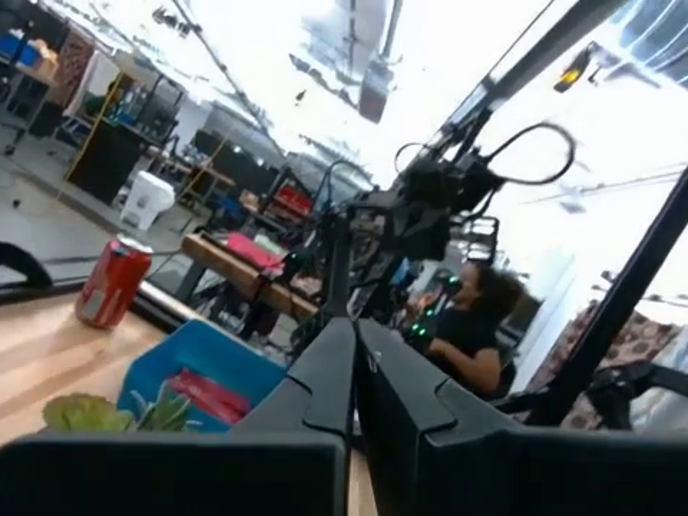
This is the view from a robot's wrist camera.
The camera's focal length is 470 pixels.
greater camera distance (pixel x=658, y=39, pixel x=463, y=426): pixel x=658, y=39
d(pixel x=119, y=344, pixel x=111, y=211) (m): 5.04
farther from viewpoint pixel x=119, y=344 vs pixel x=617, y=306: pixel x=617, y=306
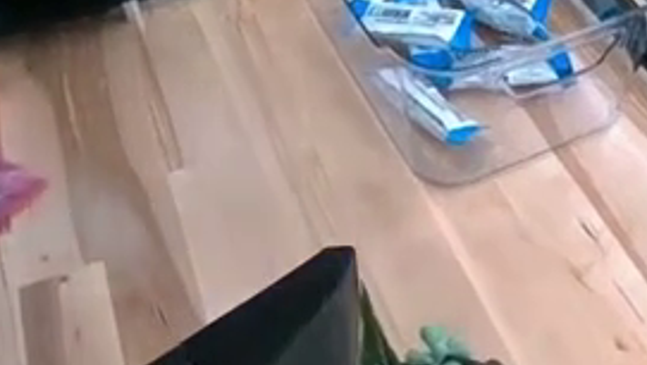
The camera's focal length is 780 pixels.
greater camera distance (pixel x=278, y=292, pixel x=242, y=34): pixel x=242, y=34
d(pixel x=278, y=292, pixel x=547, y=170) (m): 0.40
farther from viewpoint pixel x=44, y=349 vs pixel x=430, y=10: pixel x=430, y=10
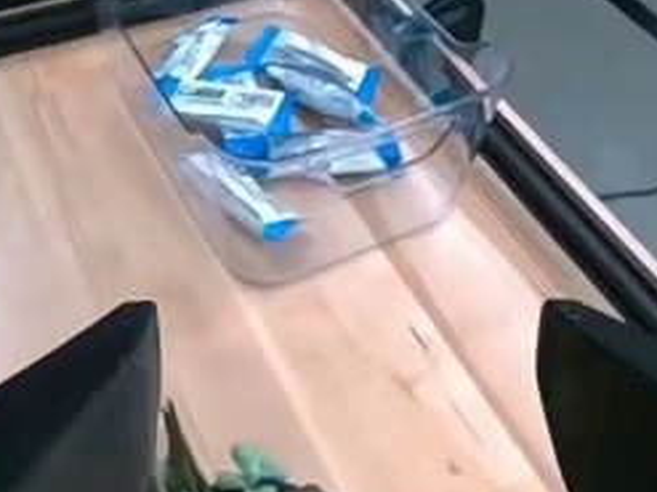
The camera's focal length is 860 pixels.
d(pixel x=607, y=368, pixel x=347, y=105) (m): 0.46
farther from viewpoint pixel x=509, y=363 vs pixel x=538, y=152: pixel x=538, y=152
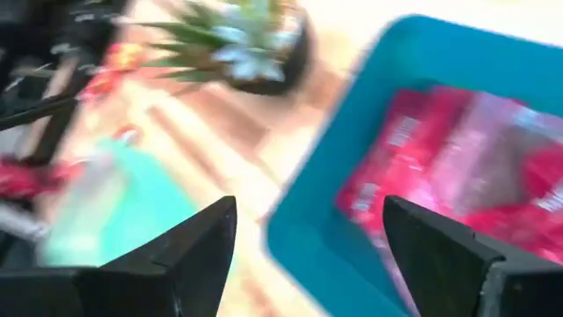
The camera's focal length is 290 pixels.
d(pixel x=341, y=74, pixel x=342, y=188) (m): 0.11
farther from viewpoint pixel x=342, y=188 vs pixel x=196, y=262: pixel x=342, y=188
